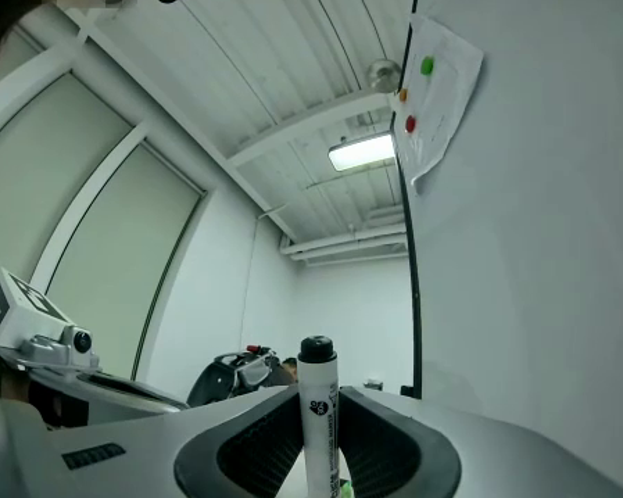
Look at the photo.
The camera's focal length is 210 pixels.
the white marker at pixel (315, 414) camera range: 8cm
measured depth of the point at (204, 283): 173cm
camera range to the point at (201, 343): 155cm
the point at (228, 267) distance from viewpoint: 202cm
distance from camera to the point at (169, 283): 150cm
